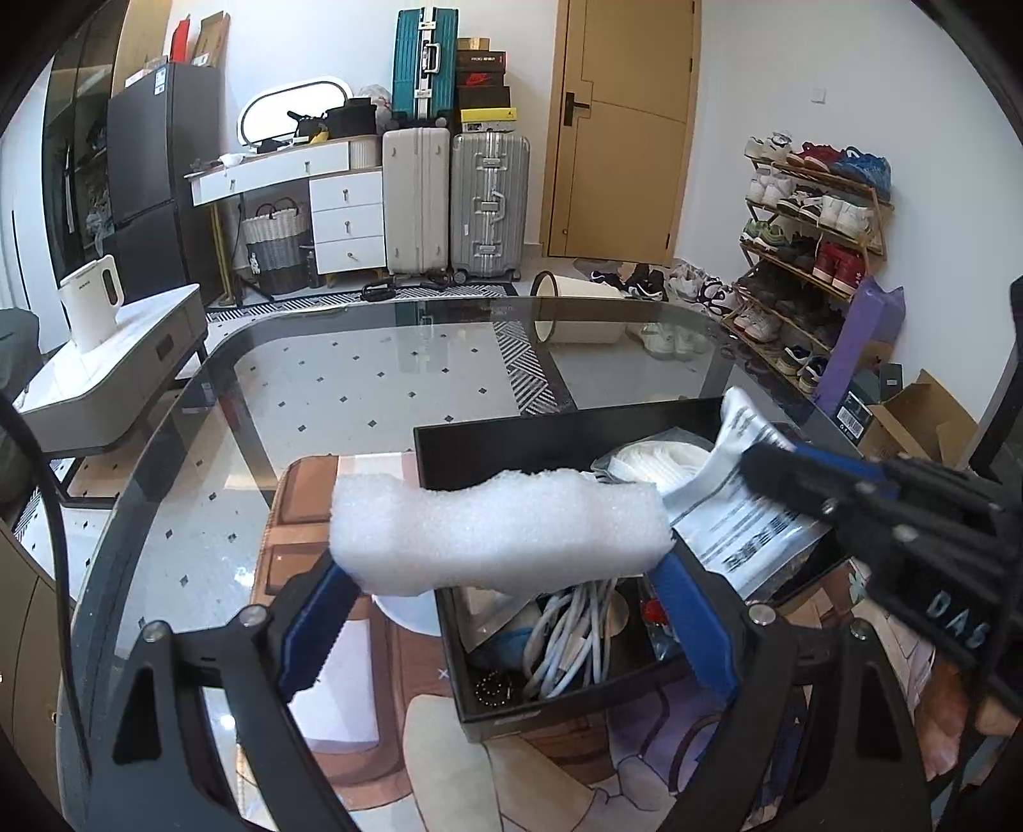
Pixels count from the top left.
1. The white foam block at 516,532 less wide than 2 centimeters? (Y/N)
N
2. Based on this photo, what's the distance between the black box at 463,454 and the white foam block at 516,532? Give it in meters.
The distance is about 0.085 meters.
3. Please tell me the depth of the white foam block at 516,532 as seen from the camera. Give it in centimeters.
Estimated at 9.3 centimeters.
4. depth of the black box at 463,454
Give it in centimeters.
Estimated at 17.4 centimeters.
